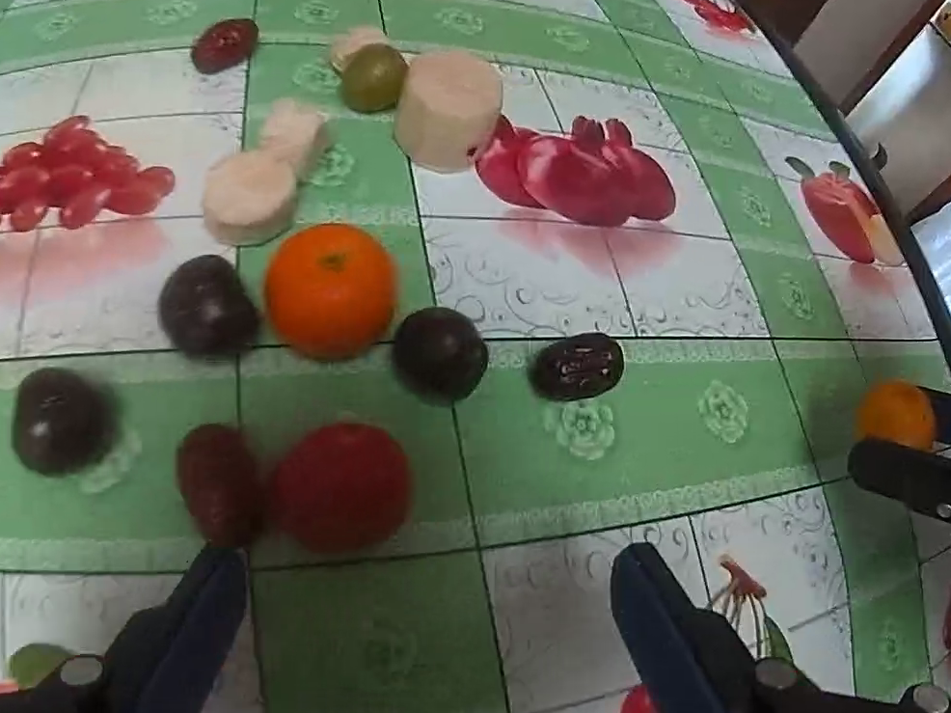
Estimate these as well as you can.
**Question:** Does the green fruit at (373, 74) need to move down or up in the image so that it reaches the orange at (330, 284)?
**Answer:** Down

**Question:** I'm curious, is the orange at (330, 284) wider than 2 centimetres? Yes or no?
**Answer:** Yes

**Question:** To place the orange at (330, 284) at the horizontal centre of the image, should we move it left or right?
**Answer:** Right

